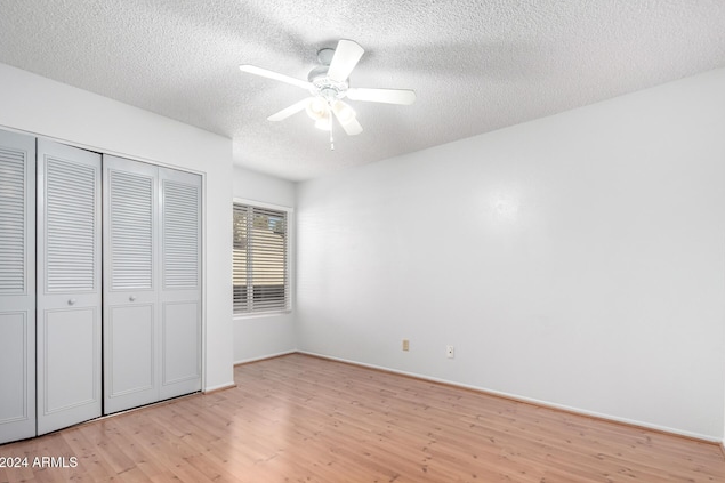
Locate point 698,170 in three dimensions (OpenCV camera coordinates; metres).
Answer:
(2.42, -0.51, 2.71)

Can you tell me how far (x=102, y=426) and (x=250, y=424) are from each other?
3.67 feet

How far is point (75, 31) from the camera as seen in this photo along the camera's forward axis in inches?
87.3

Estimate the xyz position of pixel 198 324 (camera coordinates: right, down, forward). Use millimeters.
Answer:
(-1621, 822, 3703)

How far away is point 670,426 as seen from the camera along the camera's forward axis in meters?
2.74

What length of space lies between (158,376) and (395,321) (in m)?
2.51

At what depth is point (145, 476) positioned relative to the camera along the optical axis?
2205 mm

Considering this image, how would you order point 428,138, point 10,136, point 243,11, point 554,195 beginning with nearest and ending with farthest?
point 243,11
point 10,136
point 554,195
point 428,138

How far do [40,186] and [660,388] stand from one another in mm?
4789

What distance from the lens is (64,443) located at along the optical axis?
2.59 metres

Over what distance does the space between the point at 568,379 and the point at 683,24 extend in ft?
8.69

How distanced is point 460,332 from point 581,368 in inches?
44.4

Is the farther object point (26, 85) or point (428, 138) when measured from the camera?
point (428, 138)

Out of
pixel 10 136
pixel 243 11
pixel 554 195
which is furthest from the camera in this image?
pixel 554 195

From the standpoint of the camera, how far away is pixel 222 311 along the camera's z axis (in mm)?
3895

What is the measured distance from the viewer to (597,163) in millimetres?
3128

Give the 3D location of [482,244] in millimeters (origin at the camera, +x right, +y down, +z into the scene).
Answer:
(1213, 34, 3803)

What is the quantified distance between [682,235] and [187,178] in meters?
4.19

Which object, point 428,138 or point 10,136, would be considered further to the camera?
point 428,138

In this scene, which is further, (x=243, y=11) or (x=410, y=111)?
(x=410, y=111)

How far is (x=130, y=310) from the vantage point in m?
3.23

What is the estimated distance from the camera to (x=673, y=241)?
2.78 m

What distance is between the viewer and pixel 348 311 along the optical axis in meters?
4.98
